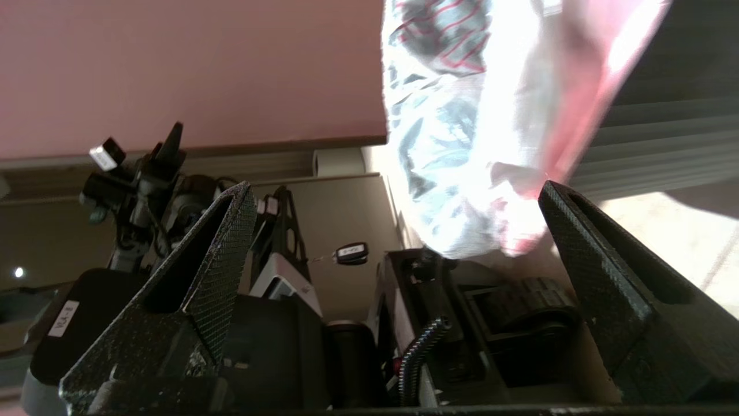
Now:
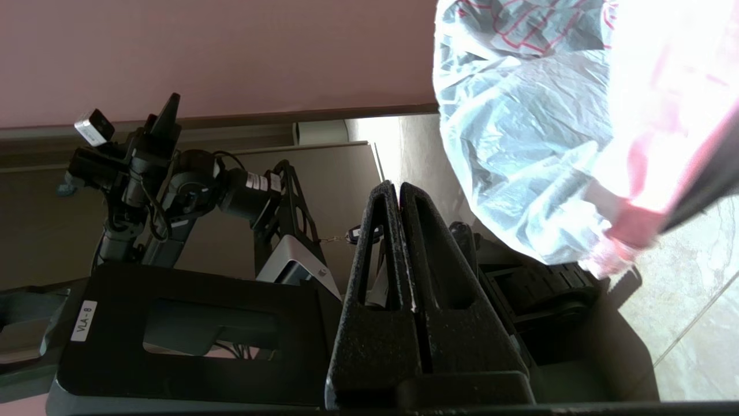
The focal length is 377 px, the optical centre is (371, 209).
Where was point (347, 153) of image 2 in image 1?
[362, 185]
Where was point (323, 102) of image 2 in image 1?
[323, 131]
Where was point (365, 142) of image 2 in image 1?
[377, 173]
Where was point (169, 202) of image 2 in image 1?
[171, 223]
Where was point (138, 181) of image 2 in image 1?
[144, 203]
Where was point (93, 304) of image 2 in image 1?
[75, 304]
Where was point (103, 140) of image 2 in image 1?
[114, 164]
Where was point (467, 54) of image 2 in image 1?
[411, 74]
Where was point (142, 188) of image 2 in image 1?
[147, 209]
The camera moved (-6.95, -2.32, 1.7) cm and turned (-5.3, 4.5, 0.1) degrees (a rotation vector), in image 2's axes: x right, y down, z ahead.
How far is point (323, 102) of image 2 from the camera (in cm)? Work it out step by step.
Same point in image 1: (323, 131)
Lens distortion: small
Without the rotation = (323, 131) rotated by (5.3, -4.5, -0.1) degrees = (291, 93)
Parallax in x = 291 - 323 = -32 px
Pixels from centre = 291 - 371 = -80 px
Depth = (focal length * move right - pixels from centre * move ahead) / parallax = (377 * (-6.95) - (-80) * 1.7) / (-32) = (-2620.15 - (-136)) / (-32) = -2484.15 / (-32) = 77.6 cm
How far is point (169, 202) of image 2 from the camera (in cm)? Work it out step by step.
Same point in image 1: (171, 223)
Lens distortion: small
Without the rotation = (171, 223) rotated by (5.3, -4.5, -0.1) degrees = (131, 188)
Parallax in x = 131 - 169 = -38 px
Pixels from centre = 131 - 371 = -240 px
Depth = (focal length * move right - pixels from centre * move ahead) / parallax = (377 * (-6.95) - (-240) * 1.7) / (-38) = (-2620.15 - (-408)) / (-38) = -2212.15 / (-38) = 58.2 cm
